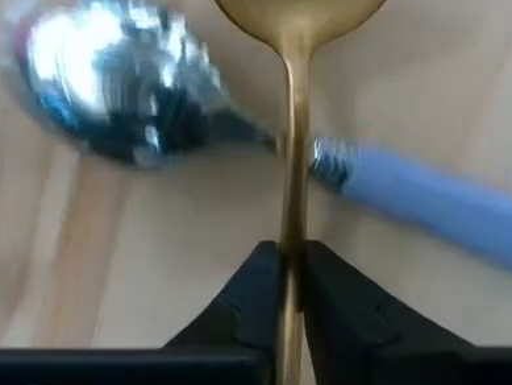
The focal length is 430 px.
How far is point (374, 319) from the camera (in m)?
0.066
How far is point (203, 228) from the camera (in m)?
0.106
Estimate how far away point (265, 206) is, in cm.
10.6
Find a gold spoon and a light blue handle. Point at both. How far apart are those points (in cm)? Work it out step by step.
Gold spoon: pixel (294, 27), depth ≈ 8.7 cm
Light blue handle: pixel (462, 211), depth ≈ 10.6 cm
Gap in the image plane ≈ 5.8 cm
Depth gap = 10.6 − 8.7 = 1.9 cm
Distance = √(gap in the image plane² + depth gap²) = √(5.8² + 1.9²) = 6.1 cm
